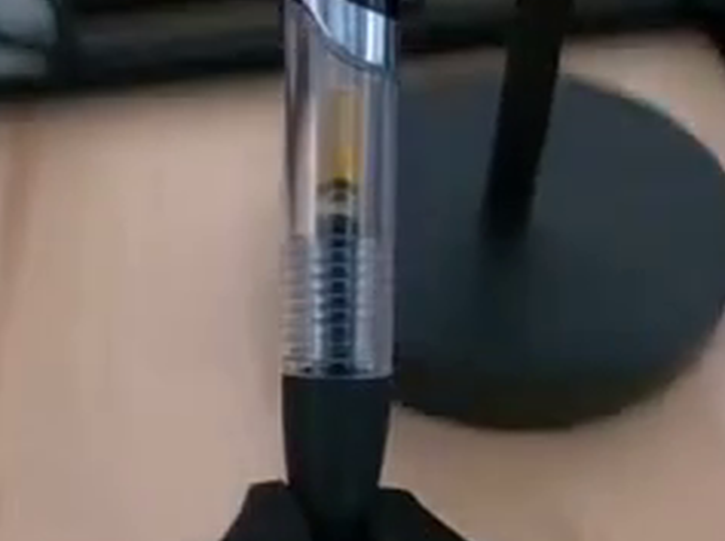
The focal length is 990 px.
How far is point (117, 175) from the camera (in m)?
0.40
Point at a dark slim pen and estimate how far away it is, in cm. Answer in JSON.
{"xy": [328, 19], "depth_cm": 9.6}
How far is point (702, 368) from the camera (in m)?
0.32
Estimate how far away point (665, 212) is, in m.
0.32
